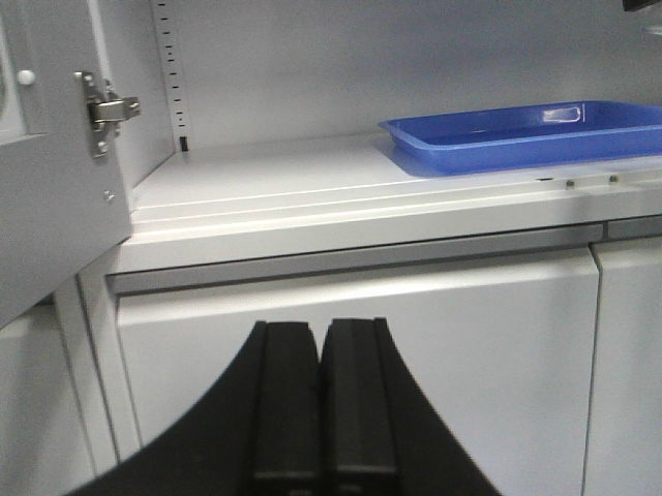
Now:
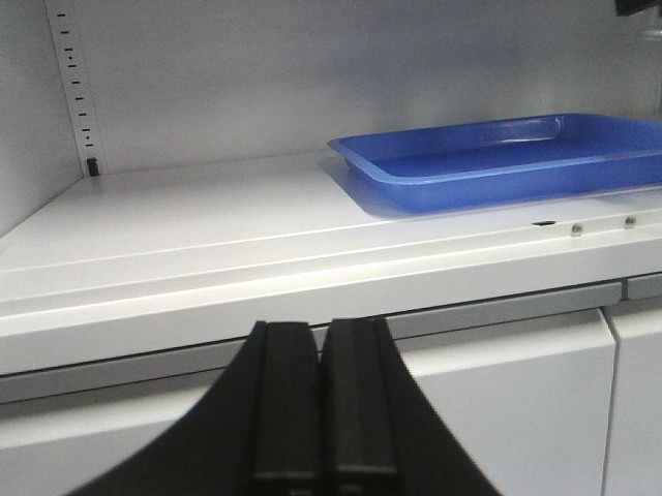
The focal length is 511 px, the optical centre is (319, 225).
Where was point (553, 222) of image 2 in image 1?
[552, 178]
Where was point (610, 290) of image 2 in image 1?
[593, 230]
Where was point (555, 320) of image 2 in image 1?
[551, 254]
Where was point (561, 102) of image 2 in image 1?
[592, 91]
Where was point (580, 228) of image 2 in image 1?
[573, 184]
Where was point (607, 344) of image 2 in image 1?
[591, 273]
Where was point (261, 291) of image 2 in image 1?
[327, 220]
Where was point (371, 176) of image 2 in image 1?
[411, 144]
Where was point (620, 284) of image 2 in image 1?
[601, 226]
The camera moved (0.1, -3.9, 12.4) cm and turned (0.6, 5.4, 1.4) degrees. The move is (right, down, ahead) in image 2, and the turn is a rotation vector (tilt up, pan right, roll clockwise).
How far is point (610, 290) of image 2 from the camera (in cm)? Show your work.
Same point in image 1: (593, 230)
Lens distortion: small
With the camera's turn undone = (593, 230) rotated by (-0.6, -5.4, -1.4) degrees = (534, 229)
Shift in x = 534 - 610 = -76 px
Pixels from centre = 534 - 319 = 215 px
Depth = (focal length × move right - pixels from centre × move ahead) / shift = (511 × 0.1 - 215 × 12.4) / (-76) = (51.1 - 2666) / (-76) = -2614.9 / (-76) = 34.4 cm
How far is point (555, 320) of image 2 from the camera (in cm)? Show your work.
Same point in image 1: (551, 254)
Lens distortion: small
With the camera's turn undone = (551, 254) rotated by (-0.6, -5.4, -1.4) degrees = (496, 253)
Shift in y = 253 - 320 = -67 px
Pixels from centre = 253 - 225 = 28 px
Depth = (focal length × move down - pixels from centre × move ahead) / shift = (511 × (-3.9) - 28 × 12.4) / (-67) = (-1992.9 - 347.2) / (-67) = -2340.1 / (-67) = 34.9 cm
